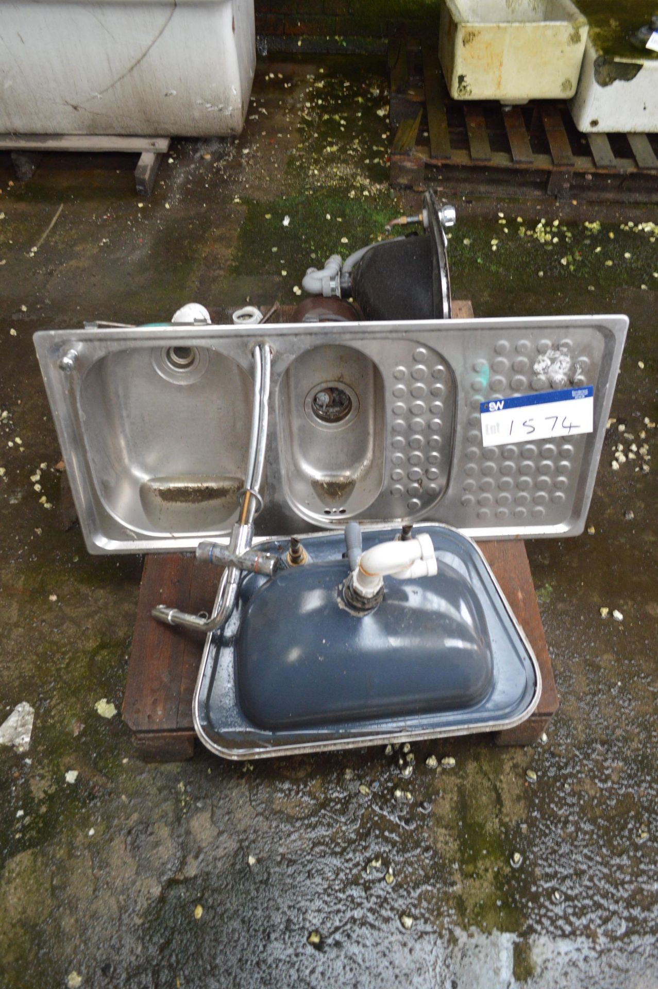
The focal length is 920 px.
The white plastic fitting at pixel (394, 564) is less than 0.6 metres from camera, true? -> no
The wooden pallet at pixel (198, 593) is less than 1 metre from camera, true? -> no
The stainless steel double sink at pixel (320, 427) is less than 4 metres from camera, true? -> yes
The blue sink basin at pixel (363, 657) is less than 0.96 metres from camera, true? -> no
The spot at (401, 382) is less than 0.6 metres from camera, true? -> no
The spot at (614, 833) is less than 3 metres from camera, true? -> yes
